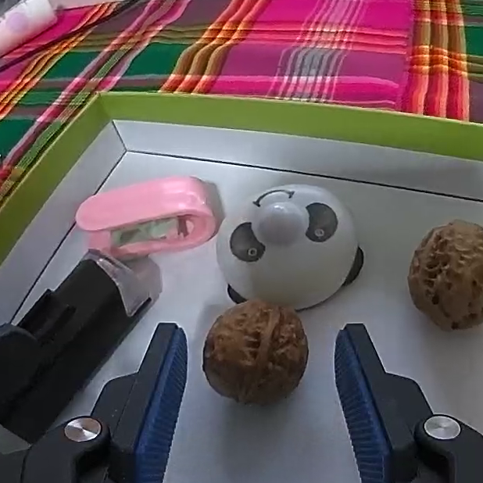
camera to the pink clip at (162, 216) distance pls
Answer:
about 6.2 inches
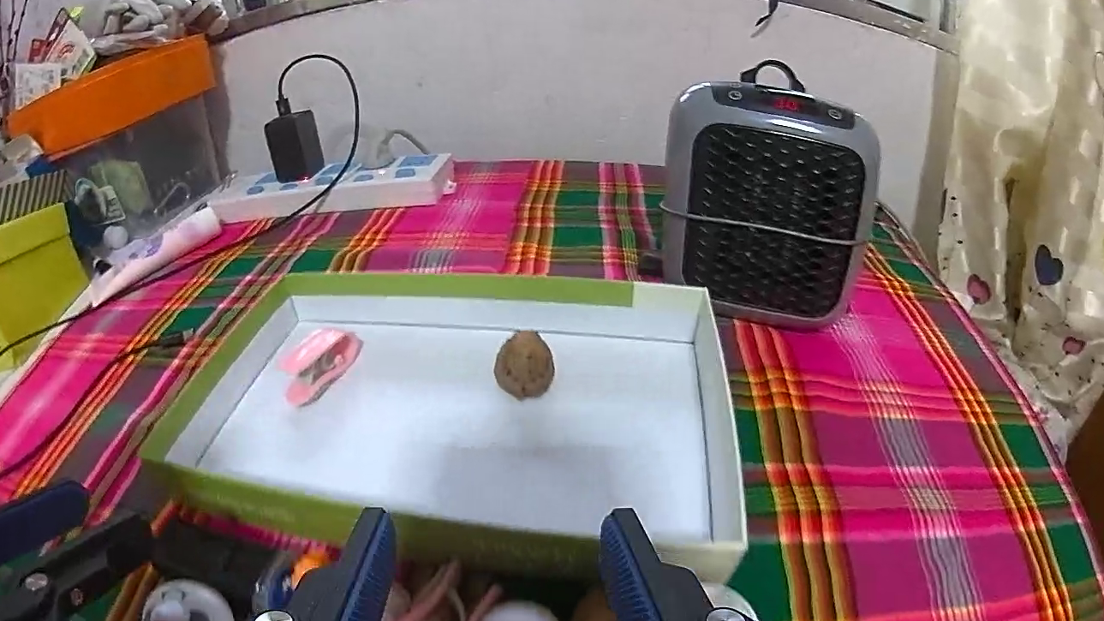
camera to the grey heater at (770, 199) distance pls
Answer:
about 8.8 inches
